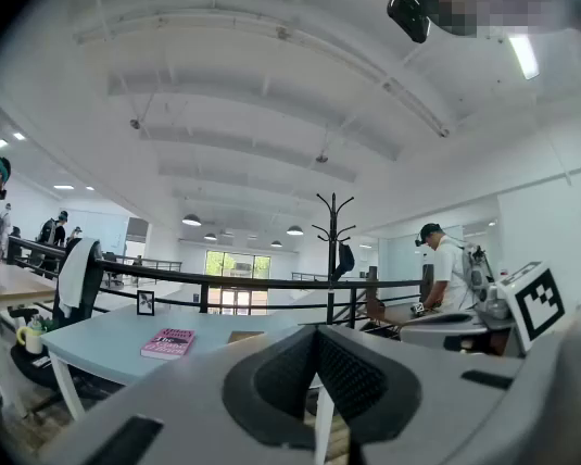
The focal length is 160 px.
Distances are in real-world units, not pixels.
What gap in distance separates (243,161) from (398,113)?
359.2 cm

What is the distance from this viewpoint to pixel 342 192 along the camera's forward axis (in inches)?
188.28

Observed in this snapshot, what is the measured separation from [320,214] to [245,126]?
3.783 m

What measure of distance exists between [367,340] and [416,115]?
2.954 metres

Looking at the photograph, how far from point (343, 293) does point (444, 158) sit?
3.204 meters

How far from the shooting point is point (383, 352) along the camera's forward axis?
0.059 m

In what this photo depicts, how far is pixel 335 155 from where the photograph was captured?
3.534 m

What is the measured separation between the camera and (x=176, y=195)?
5.278 m

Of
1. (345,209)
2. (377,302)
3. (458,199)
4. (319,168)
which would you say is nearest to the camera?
(377,302)

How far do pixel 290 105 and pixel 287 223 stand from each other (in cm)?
497.6

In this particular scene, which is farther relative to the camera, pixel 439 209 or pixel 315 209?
pixel 315 209

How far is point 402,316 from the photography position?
1.058m

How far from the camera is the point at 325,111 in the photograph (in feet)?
7.988

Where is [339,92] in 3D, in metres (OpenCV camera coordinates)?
(0.681, -2.185, 2.038)

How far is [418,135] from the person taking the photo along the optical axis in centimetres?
227.3

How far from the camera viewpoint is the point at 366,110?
2.192 m

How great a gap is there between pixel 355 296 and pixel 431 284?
1563 millimetres

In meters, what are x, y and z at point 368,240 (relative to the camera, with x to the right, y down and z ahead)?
(2.471, 0.244, 4.787)

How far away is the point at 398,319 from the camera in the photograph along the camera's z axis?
3.269ft

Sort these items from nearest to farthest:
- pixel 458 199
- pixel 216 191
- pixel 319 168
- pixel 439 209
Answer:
pixel 458 199 < pixel 439 209 < pixel 319 168 < pixel 216 191

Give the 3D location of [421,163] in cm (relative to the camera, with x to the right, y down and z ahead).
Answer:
(244.8, -137.6, 240.5)

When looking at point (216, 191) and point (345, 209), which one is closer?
point (345, 209)

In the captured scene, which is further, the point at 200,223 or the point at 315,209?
the point at 315,209
